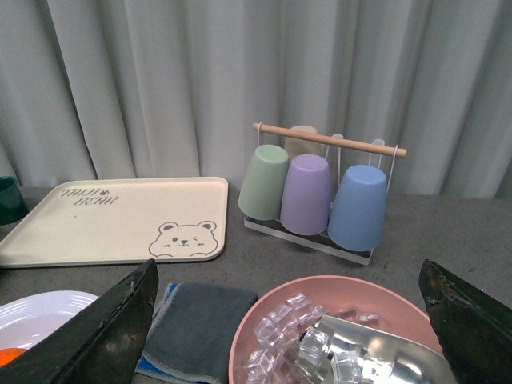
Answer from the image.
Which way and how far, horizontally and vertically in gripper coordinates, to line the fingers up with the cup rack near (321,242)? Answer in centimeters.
You'd move 9.5 centimeters to the right and 25.0 centimeters down.
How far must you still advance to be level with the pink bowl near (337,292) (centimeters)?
Around 16.1 centimeters forward.
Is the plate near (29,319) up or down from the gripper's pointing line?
To aim directly at the plate near (29,319), the end effector must shift, in its own frame, down.
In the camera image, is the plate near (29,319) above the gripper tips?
No.
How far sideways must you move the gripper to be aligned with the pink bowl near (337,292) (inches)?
That's 3.0 inches to the right.
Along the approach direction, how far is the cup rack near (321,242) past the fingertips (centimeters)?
Roughly 32.9 centimeters.
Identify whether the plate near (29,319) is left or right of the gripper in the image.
Left, no doubt.
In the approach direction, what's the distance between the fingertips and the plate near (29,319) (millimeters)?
185 millimeters.
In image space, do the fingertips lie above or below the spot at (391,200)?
The fingertips appear below the spot at (391,200) in the camera image.
